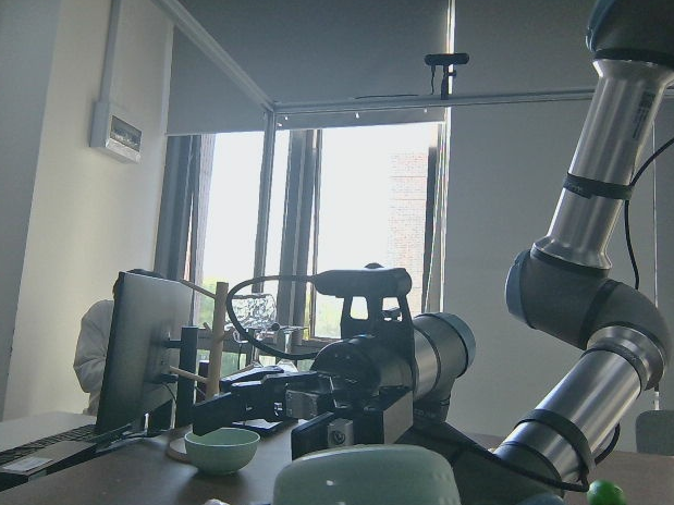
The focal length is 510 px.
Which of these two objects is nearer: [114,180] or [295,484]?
[295,484]

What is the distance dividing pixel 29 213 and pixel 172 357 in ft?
4.593

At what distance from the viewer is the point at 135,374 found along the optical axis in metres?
1.096

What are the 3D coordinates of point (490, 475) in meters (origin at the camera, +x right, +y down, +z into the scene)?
(0.128, 0.186, 0.423)

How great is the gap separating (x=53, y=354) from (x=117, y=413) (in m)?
1.676

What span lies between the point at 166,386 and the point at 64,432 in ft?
1.048

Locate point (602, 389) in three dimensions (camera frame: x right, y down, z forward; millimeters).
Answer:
(274, 141, 522)

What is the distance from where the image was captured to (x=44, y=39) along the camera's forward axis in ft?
7.730

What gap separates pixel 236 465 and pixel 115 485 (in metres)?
0.193

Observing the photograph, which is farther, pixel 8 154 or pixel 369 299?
pixel 8 154

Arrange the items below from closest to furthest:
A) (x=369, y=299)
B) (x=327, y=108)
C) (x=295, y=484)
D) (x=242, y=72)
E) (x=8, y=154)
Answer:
(x=295, y=484) < (x=369, y=299) < (x=242, y=72) < (x=327, y=108) < (x=8, y=154)

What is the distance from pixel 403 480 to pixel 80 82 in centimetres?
286.2

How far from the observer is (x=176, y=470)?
88.5cm

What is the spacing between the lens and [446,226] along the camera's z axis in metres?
2.574

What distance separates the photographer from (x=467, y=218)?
2.551 m

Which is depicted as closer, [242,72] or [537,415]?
[537,415]

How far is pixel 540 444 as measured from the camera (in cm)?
46.9

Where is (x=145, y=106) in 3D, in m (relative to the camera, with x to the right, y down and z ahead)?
(-1.144, -0.875, 3.026)

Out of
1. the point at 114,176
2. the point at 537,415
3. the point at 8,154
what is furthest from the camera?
the point at 114,176

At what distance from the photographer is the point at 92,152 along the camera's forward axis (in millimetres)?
2629

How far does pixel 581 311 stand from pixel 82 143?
8.451ft

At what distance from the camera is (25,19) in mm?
2396

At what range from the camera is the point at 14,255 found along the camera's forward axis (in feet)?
7.370
